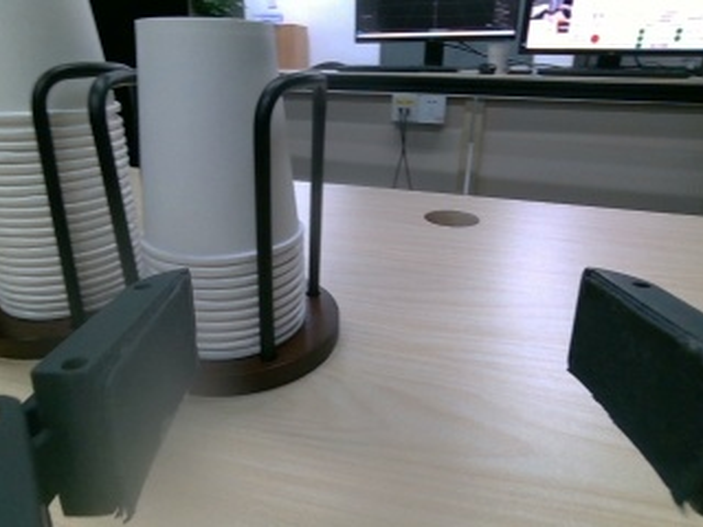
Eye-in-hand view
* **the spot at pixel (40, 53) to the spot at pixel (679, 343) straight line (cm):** 24.8
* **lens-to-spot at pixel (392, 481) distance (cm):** 16.7
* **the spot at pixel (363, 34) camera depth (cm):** 190.1
